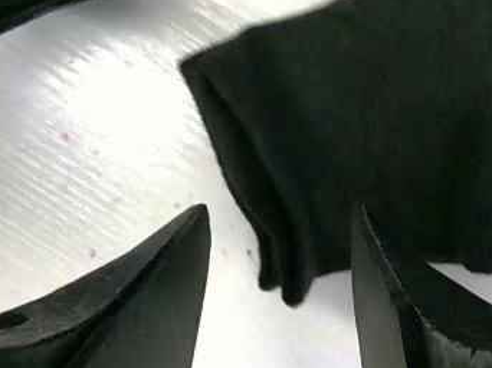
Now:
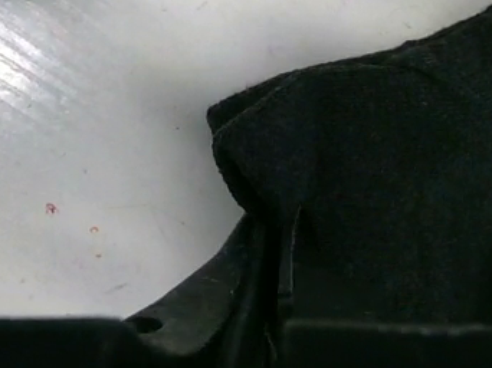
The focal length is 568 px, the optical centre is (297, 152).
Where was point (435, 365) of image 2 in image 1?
on the gripper
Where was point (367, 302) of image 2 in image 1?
on the gripper
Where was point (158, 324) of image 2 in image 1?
on the gripper
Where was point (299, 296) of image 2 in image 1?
on the gripper
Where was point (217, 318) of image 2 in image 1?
on the gripper
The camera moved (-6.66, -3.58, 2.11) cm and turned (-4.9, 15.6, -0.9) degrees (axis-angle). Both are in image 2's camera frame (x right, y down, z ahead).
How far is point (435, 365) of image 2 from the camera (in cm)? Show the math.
In image 1: it moves with the camera, so can't triangulate
Depth ≈ 3.2 cm
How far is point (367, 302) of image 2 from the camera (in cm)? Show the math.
In image 1: it moves with the camera, so can't triangulate
Depth ≈ 8.8 cm
